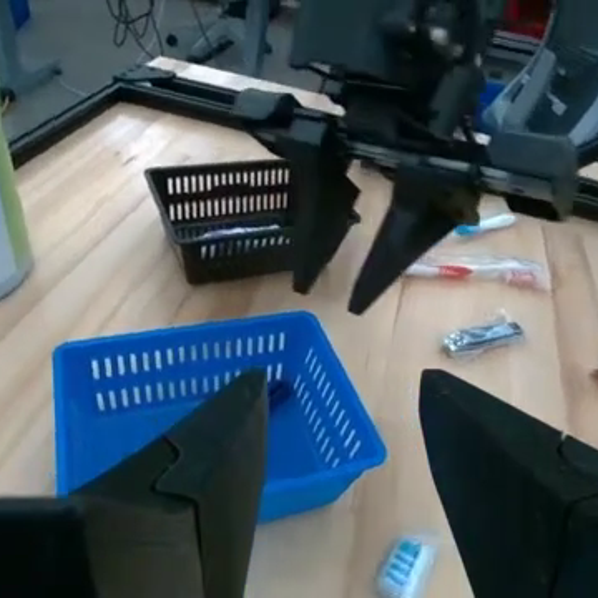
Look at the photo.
I need to move sideways to line up with the blue basket near (133, 379), and the move is 11 centimetres to the left.
For the fingertips to be even with the blue basket near (133, 379), the arm must advance 19 centimetres.
